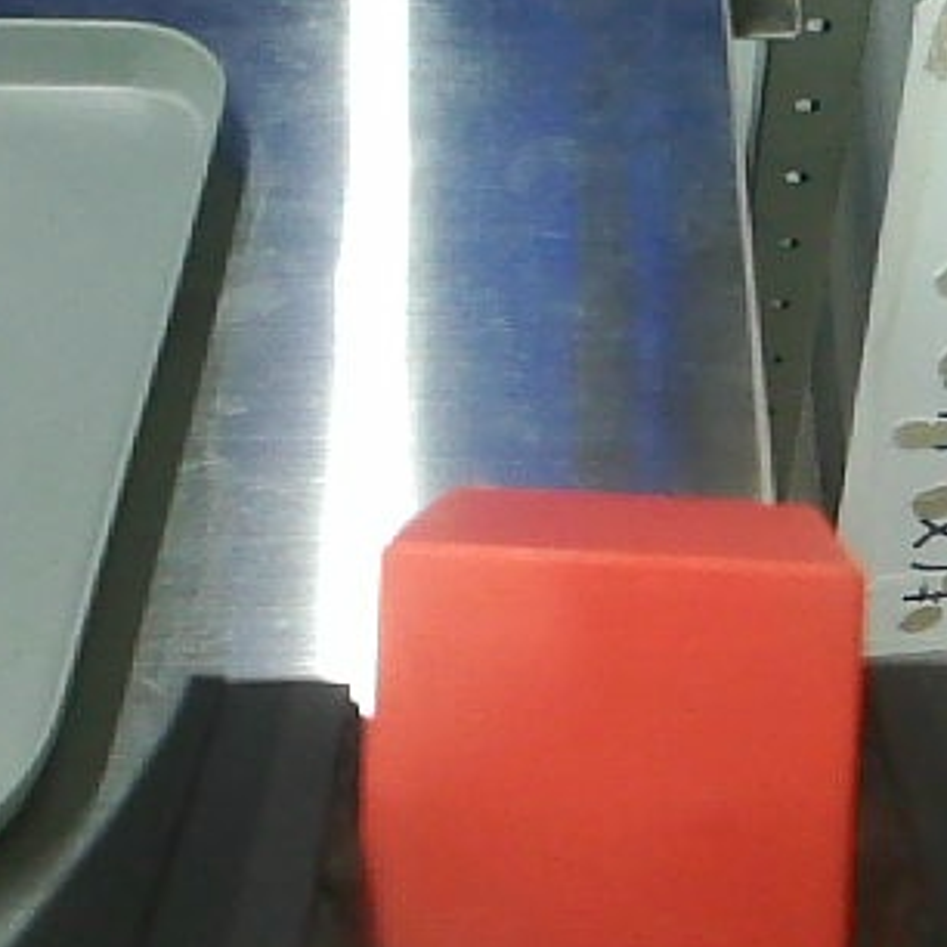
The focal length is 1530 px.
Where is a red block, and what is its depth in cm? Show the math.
Position in the image: (614, 738)
Endpoints: (367, 752), (852, 778)
Apparent size = √((852 - 367)² + (778 - 752)²) = 486 px
Real size ≈ 3.3 cm
Depth = focal length · real size / apparent size = 1530 · 3.3 / 486 = 10.4 cm
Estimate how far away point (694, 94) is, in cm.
43.2
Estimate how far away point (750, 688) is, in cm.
10.4
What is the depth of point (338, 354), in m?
0.363
